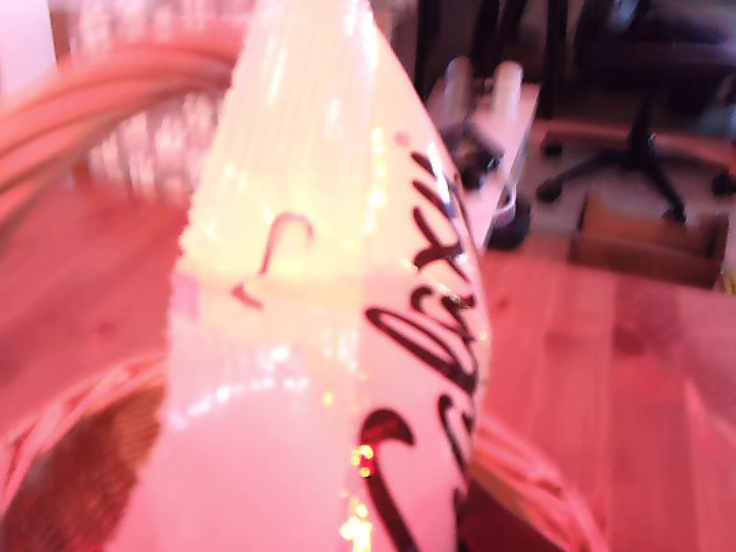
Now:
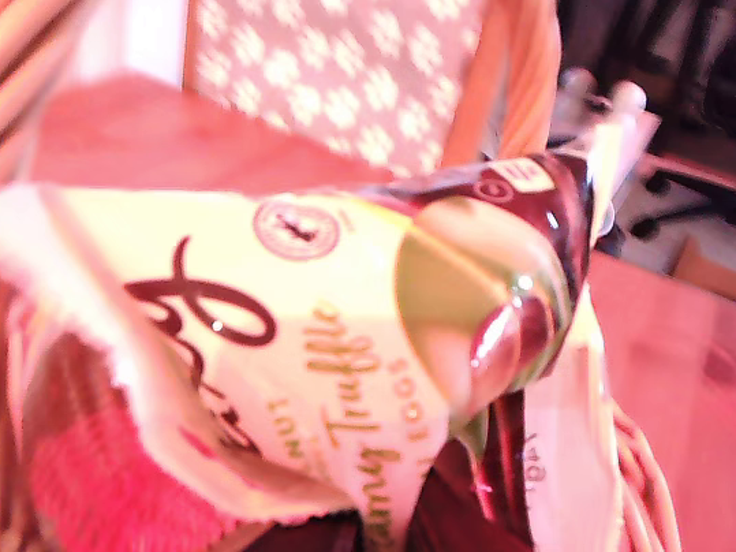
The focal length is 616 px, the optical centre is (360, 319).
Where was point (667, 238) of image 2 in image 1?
[571, 194]
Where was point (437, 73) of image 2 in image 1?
hidden
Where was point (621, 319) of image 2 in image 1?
[534, 313]
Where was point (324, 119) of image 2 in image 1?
hidden
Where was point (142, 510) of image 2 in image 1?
out of view
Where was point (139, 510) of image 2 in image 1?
out of view
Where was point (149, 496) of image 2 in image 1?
out of view
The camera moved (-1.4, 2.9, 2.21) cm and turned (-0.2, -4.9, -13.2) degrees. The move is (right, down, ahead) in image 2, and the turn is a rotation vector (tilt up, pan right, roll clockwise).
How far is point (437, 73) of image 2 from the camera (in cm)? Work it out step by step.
Match in image 1: hidden, so can't triangulate
Depth by eye ≈ 51.7 cm
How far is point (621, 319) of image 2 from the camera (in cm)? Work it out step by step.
Match in image 1: (534, 313)
Lens distortion: small
With the camera's turn undone = (534, 313) rotated by (0.2, 4.9, 13.2) degrees = (589, 358)
Shift in y = 358 - 319 = 39 px
Pixels from centre = 358 - 319 = 39 px
Depth = (focal length · move down - pixels from centre · move ahead) / shift = (616 · 2.9 - 39 · 2.21) / 39 = (1786.4 - 86.19) / 39 = 1700.21 / 39 = 43.6 cm
